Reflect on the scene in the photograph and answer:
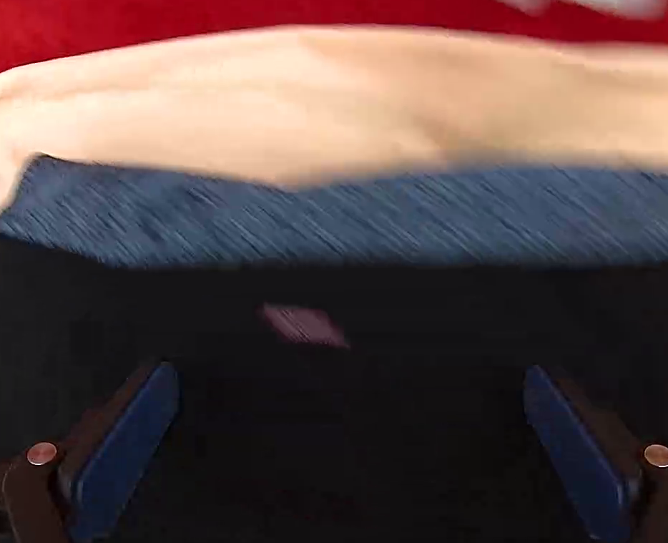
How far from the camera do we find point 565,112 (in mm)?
154

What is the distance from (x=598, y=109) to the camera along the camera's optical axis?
0.15 metres

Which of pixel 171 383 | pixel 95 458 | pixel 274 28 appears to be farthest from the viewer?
pixel 274 28

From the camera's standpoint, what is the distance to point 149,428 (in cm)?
9.7

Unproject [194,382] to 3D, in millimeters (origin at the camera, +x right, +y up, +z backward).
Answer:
(-43, -35, -128)

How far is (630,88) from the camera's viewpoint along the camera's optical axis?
0.478 feet

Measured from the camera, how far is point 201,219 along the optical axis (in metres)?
0.15

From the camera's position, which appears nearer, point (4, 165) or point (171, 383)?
point (171, 383)

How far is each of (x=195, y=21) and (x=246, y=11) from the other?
0.03 meters

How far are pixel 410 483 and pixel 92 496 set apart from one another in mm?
80

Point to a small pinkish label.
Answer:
(305, 325)

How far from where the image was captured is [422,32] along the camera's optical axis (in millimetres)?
164

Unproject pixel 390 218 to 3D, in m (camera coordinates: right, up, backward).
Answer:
(0.019, 0.018, -0.146)

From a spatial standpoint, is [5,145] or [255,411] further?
[5,145]

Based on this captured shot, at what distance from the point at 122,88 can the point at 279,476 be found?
0.19m

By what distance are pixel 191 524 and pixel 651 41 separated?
256 mm

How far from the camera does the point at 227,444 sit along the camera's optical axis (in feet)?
0.39

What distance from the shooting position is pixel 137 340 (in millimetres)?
136
